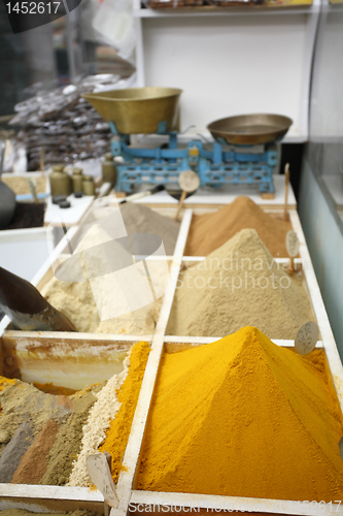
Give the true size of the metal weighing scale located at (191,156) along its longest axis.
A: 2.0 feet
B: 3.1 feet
A
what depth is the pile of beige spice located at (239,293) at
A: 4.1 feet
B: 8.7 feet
A
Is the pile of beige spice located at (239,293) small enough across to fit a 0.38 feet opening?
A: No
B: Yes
A
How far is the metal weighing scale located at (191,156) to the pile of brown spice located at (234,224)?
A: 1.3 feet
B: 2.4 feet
A
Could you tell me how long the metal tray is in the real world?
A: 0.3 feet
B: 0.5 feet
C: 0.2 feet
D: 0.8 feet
D
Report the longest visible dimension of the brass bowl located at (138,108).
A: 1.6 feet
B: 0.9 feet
B
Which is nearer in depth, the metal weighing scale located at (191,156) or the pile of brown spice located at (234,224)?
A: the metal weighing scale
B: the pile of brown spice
B
